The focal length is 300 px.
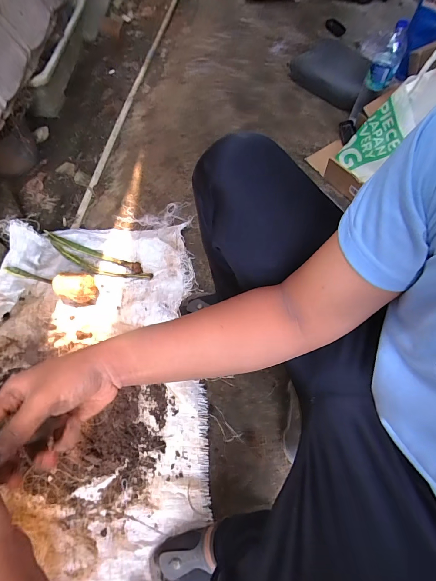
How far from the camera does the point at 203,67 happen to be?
1.18m

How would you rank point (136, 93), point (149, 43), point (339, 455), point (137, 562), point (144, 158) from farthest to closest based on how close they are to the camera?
point (149, 43), point (136, 93), point (144, 158), point (137, 562), point (339, 455)

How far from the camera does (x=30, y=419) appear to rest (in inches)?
10.38

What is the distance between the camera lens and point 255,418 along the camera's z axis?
0.70 m

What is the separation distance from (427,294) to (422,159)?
113mm

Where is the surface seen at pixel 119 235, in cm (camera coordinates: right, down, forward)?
(-29.3, -16.4, 88.8)

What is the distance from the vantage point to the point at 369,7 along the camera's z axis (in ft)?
4.35

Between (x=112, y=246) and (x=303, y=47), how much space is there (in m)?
1.18

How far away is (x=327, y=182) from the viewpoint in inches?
37.32

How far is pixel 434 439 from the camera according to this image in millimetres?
264

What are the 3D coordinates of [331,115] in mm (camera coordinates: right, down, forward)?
(410, -629, 1070)

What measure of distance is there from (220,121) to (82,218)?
1.943 feet

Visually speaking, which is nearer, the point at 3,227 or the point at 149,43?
the point at 3,227

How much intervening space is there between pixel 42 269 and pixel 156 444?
55.7 cm

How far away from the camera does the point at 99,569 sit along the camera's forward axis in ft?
1.82

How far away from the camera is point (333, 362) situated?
0.41 m

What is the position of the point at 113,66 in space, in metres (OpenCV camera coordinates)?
(-0.416, -0.893, 1.185)

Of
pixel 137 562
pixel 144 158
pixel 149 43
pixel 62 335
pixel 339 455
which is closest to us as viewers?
pixel 339 455

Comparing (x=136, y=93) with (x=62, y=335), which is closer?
(x=62, y=335)

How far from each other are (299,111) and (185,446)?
3.732ft

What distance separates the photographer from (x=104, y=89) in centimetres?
113.7

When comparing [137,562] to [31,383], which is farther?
[137,562]

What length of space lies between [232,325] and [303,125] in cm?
98.7
